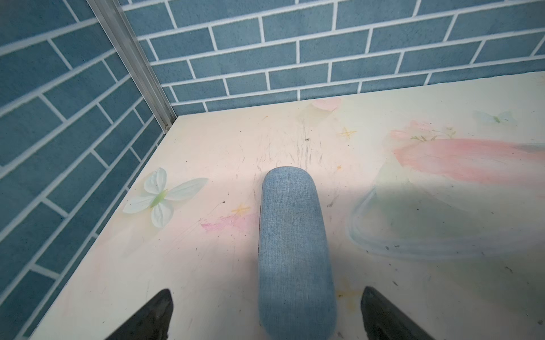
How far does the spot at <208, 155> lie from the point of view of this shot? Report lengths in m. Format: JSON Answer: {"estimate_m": 0.316}
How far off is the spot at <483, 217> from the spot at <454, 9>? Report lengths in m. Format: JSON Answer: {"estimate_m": 0.322}
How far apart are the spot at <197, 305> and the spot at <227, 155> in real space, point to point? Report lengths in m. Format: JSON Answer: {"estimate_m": 0.199}
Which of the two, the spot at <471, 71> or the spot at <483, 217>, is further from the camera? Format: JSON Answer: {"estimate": "spot at <471, 71>"}
